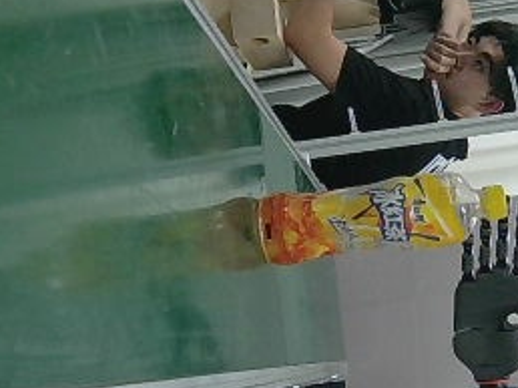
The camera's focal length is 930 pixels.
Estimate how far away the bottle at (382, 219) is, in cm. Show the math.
Physical span ≈ 5.8 cm
Edges: (378, 183), (385, 243)
Span in pixels = sqrt((385 - 378)^2 + (243 - 183)^2) = 60 px
Distance from the camera = focal length * physical span / span in pixels = 930 * 5.8 / 60 = 89.9 cm
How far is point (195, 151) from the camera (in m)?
0.59
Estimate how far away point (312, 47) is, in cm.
189.5
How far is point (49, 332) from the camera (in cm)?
32.4
